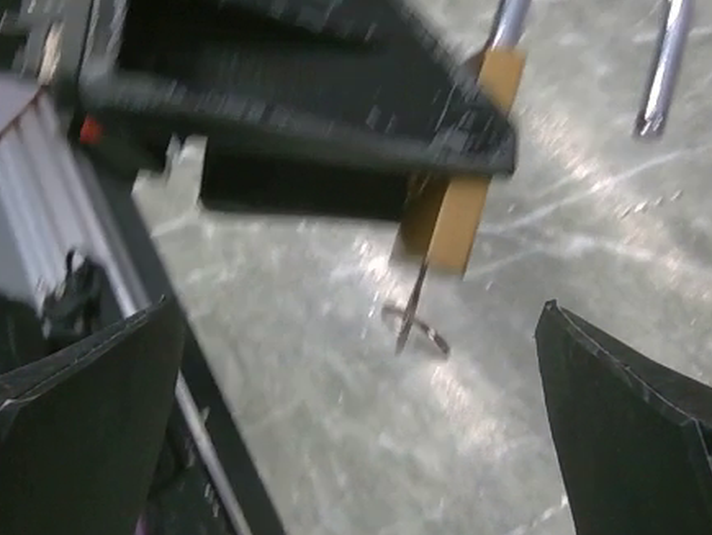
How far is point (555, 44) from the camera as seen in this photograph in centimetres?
39.8

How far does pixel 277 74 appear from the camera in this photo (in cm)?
12.4

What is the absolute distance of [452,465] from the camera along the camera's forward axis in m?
0.388

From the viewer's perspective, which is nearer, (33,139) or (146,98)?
(146,98)

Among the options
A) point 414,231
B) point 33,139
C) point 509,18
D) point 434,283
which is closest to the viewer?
point 509,18

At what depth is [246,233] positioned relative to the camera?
1.602 feet

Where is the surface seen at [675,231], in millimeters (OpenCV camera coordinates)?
(177, -20, 350)

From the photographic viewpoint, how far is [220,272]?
49.4 centimetres

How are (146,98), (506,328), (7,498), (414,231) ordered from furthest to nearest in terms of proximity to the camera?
(506,328)
(414,231)
(146,98)
(7,498)

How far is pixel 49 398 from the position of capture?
0.094 m

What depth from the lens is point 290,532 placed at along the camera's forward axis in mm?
431

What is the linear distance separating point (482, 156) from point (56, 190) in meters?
0.558

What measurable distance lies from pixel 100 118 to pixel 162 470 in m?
0.418

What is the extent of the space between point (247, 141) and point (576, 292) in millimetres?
291

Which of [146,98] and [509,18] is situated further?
[509,18]

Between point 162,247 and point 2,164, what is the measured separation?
24.1 cm

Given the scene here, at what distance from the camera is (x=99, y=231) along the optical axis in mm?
563

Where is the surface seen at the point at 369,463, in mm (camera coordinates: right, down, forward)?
(9, 124, 413)

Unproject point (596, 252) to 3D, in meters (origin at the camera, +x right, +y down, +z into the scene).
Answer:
(0.139, -0.009, 0.368)

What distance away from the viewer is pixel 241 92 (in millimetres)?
121

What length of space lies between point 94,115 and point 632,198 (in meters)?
0.323

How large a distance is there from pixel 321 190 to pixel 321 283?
260mm

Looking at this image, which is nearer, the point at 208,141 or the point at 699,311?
the point at 208,141
